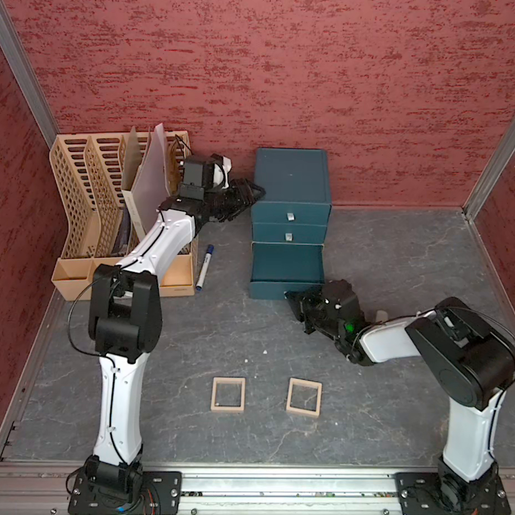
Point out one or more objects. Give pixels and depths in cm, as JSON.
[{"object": "teal top drawer", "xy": [314, 213], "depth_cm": 96.2}, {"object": "teal drawer cabinet", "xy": [295, 208], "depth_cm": 96.3}, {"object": "pink folder", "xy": [152, 182], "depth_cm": 94.5}, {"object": "brown cardboard divider", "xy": [130, 144], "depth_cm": 99.5}, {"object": "tan plastic file organizer", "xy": [88, 167], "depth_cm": 99.1}, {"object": "pink brooch box", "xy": [227, 393], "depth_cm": 88.0}]
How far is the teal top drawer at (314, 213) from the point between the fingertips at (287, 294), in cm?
20.7
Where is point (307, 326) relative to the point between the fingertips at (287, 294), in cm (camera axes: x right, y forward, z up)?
4.0, -7.5, -6.2
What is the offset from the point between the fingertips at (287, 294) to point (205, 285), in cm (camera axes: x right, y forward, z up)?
-20.7, 6.7, 1.5
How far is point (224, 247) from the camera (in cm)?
113.4
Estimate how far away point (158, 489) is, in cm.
75.3
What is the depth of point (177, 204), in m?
0.755
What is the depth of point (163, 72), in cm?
93.5
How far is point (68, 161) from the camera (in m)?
1.059
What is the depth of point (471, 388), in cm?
50.5
